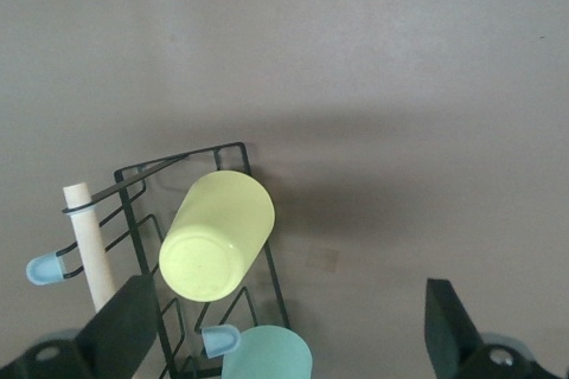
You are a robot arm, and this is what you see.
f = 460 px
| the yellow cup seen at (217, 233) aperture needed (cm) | 6.4 |
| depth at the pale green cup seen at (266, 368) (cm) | 33.6 |
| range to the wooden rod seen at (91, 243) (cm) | 27.6 |
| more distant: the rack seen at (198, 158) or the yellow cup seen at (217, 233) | rack |
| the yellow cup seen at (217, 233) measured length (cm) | 10.5 |
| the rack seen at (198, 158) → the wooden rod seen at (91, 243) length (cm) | 17.8 |
